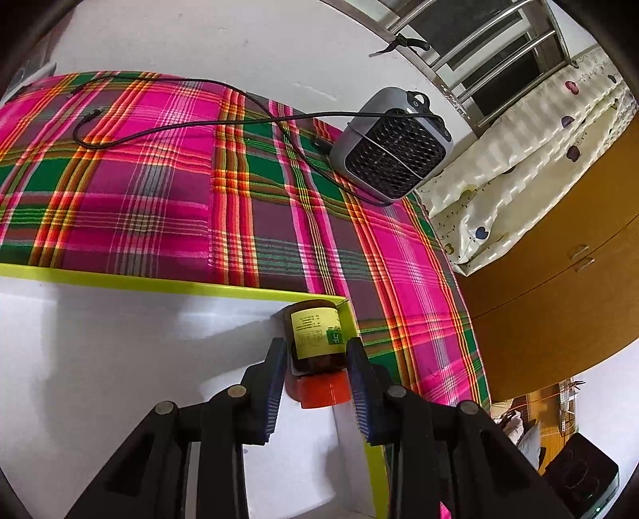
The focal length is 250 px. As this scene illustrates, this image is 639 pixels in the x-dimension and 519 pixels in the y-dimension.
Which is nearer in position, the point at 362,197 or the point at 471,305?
the point at 362,197

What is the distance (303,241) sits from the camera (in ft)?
0.64

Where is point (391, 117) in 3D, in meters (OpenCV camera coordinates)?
(0.078, -0.169, 0.204)

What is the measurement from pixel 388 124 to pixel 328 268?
0.17 m

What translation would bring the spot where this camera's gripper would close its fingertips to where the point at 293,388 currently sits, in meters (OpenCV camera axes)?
(-0.013, 0.028, 0.001)

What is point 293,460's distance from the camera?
0.11 metres

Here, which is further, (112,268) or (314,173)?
(314,173)

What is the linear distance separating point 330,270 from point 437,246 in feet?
0.83

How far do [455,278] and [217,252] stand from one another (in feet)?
1.17

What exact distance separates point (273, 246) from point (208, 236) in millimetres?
49

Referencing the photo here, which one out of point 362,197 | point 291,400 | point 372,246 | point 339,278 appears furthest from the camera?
point 362,197

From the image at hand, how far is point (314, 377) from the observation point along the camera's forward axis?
0.12 meters

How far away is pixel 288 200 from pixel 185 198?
9.0 cm

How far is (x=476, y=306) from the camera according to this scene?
84.4 centimetres

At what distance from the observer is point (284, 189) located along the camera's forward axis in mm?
210

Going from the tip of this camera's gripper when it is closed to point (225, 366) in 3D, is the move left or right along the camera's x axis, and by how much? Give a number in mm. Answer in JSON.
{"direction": "left", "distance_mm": 48}

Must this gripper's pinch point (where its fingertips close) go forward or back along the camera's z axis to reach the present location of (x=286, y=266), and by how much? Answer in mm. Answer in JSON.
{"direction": "forward", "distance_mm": 44}

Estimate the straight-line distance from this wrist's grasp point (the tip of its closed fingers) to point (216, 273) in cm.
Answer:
7.3

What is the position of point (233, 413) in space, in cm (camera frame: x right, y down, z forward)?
(-2.6, 4.2, 6.6)

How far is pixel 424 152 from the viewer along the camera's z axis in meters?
0.23

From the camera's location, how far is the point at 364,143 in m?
0.23

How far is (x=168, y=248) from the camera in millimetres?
129

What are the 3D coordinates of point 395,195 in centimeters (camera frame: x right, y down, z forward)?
(10.2, -10.9, 28.9)

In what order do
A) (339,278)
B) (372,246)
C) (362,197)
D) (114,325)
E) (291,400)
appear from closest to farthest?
(114,325)
(291,400)
(339,278)
(372,246)
(362,197)

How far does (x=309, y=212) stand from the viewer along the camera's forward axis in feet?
0.71

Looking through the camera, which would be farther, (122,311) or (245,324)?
(245,324)

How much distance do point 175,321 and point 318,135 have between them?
30.7 centimetres
